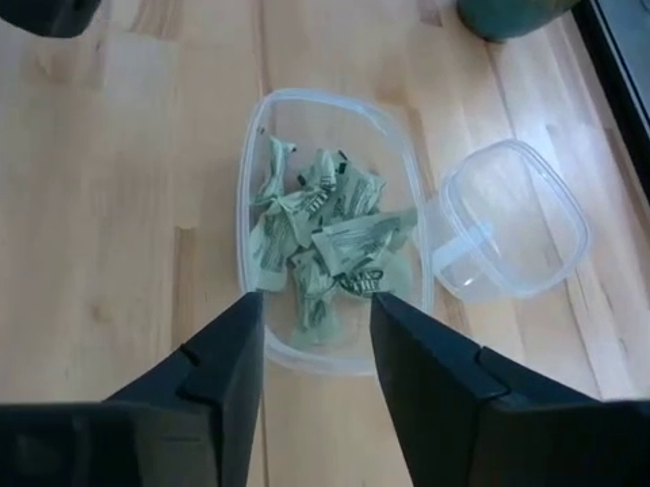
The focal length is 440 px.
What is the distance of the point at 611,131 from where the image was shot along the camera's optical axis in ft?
1.412

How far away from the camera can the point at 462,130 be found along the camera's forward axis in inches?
13.73

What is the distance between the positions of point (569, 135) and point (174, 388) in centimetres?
43.0

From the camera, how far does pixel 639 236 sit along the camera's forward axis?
0.387 m

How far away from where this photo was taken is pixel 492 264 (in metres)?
0.237

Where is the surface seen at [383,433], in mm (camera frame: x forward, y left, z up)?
(235, -30, -99)

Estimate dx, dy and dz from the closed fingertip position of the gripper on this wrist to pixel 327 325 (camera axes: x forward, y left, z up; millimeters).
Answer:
(116, 0, -24)

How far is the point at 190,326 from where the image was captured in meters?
0.214

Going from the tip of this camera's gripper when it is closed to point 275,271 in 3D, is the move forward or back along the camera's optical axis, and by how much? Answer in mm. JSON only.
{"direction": "forward", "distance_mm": 125}

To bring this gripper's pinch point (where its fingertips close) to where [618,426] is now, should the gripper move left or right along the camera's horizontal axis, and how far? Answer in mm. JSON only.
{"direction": "right", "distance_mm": 26}

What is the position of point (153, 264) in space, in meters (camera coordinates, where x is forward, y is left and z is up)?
(0.217, 0.087, -0.011)

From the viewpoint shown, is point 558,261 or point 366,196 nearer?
point 366,196

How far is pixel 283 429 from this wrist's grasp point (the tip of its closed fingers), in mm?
129

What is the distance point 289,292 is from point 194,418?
19.4cm

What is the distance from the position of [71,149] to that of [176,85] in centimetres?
7.5

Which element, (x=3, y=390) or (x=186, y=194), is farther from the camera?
(x=186, y=194)

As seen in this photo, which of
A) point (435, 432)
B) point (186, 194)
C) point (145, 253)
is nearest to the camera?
point (435, 432)

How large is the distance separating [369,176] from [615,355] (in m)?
0.225

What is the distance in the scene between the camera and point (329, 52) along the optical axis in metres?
0.324

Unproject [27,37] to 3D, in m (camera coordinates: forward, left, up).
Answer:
(0.233, 0.167, 0.116)

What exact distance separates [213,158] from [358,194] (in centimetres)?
8.6

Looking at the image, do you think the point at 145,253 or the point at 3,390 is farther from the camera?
the point at 145,253

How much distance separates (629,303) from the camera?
0.350m

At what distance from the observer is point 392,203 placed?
0.961ft

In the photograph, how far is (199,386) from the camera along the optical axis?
62mm

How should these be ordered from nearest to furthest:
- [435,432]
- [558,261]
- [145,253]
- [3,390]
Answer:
[435,432]
[3,390]
[145,253]
[558,261]

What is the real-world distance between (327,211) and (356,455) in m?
0.128
